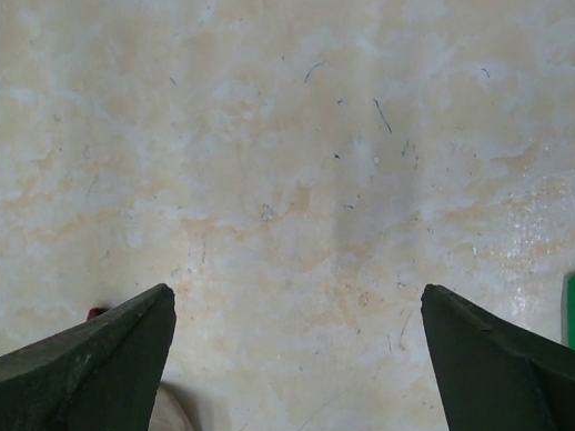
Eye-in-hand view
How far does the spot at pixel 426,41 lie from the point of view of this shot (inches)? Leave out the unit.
11

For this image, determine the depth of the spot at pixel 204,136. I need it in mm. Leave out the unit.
315

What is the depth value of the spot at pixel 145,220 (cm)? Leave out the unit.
33

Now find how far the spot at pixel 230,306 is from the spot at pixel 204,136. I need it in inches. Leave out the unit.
5

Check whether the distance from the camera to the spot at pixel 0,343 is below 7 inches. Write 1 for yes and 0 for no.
0

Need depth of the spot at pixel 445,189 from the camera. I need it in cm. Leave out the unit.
27

